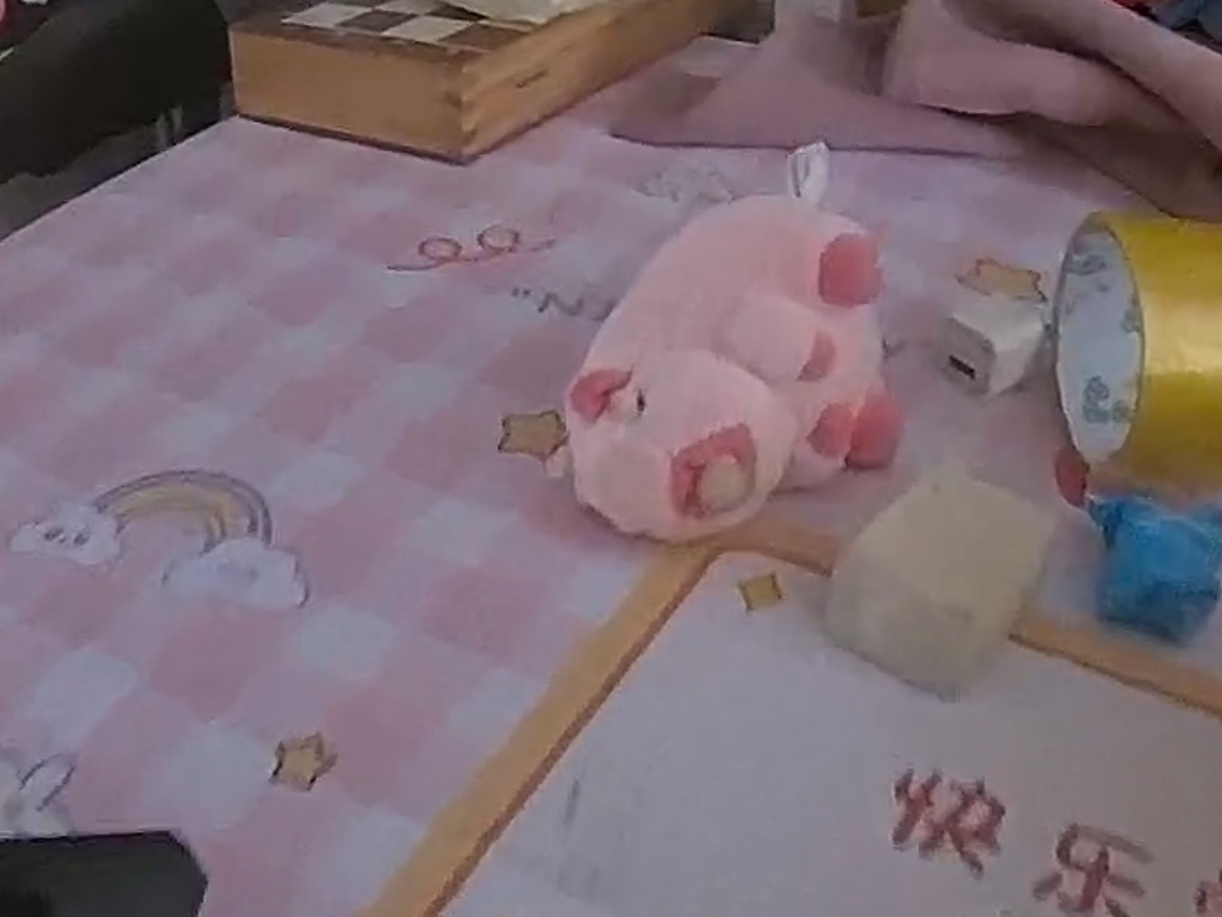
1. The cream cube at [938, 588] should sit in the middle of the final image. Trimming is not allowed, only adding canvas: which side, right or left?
right
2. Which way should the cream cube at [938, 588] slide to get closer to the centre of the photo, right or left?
left
